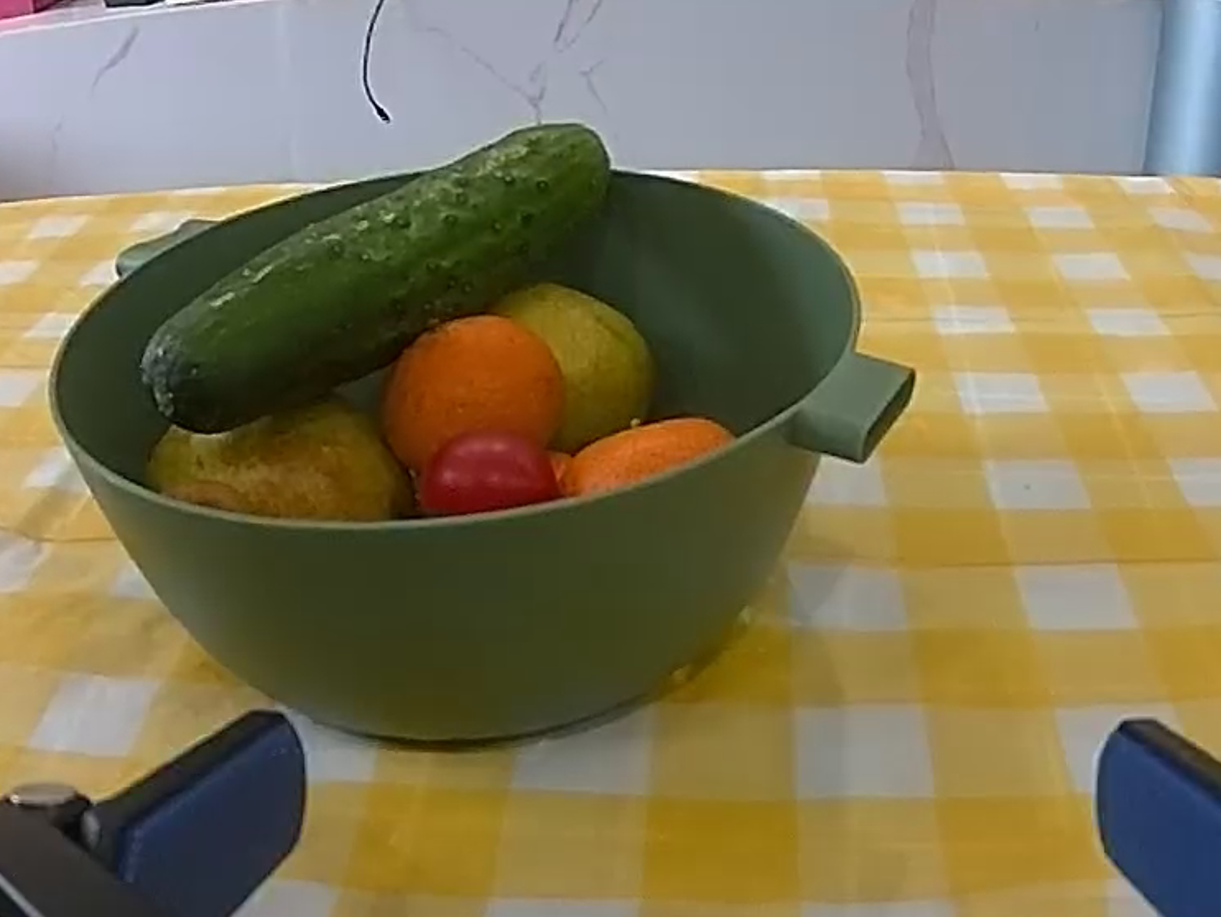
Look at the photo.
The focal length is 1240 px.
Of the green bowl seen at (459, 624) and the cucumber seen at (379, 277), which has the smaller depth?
The green bowl is in front.
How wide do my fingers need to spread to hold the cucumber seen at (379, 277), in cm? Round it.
My estimate is 4 centimetres.
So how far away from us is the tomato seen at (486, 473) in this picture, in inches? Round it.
Around 10 inches.
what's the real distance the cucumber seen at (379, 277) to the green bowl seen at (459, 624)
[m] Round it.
It's about 0.10 metres.
